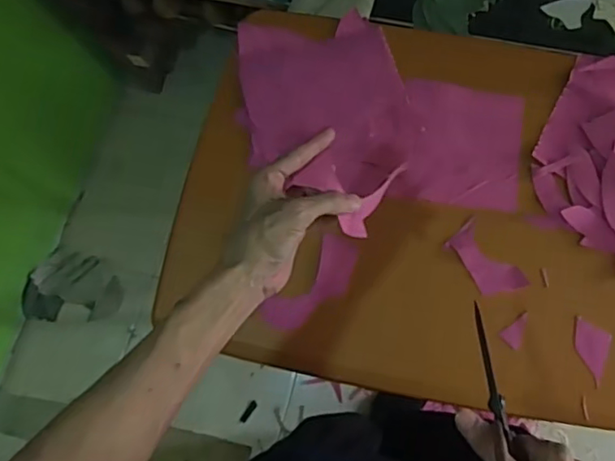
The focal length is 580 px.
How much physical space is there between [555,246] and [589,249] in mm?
43

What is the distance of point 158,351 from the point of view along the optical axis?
446 millimetres

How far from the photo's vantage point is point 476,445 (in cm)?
47.3

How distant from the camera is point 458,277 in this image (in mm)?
697

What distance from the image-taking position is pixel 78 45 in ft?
4.26

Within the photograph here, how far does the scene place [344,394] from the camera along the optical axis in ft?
4.55

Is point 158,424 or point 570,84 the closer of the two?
point 158,424

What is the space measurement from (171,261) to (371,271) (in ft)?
0.80

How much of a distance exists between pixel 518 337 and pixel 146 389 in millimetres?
435

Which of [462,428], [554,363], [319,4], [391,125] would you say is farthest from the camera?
[319,4]

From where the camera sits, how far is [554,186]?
706mm

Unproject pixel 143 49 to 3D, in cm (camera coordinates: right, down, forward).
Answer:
(-37.1, -42.7, 138.7)

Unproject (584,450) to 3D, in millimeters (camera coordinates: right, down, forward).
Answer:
(619, 485, 1277)

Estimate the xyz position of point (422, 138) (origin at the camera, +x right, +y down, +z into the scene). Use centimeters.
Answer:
(15.4, -12.2, 74.4)

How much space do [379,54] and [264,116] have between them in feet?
0.57

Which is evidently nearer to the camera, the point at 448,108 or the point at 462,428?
the point at 462,428

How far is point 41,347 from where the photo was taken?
1.47 meters

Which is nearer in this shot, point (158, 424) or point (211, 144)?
point (158, 424)

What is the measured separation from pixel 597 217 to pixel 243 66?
50.2 centimetres

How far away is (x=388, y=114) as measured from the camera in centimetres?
74.5

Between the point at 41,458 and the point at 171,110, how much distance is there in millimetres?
1241

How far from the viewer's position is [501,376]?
67.6cm

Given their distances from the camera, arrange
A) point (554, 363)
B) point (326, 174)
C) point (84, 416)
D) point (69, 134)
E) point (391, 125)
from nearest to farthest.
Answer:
point (84, 416)
point (326, 174)
point (554, 363)
point (391, 125)
point (69, 134)
